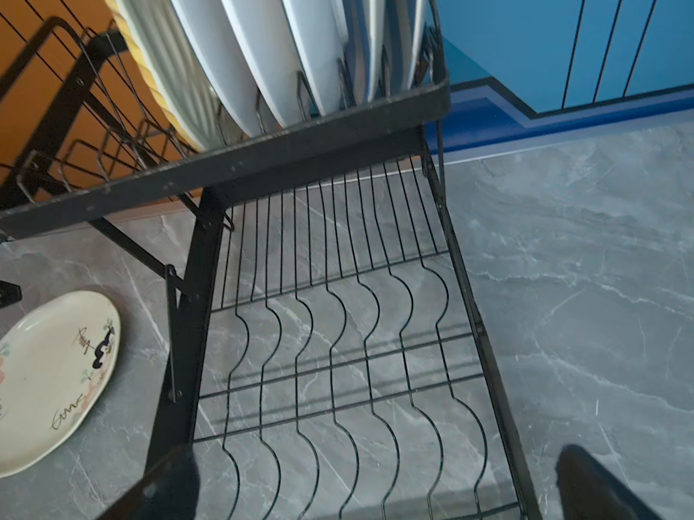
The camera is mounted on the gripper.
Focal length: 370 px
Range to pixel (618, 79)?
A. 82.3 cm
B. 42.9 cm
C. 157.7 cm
B
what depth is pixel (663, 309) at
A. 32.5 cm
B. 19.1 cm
A
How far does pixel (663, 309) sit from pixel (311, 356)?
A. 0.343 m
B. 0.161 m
A
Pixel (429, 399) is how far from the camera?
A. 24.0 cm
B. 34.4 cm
B
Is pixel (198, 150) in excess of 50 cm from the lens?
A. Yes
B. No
B
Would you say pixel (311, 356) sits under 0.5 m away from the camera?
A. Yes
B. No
A
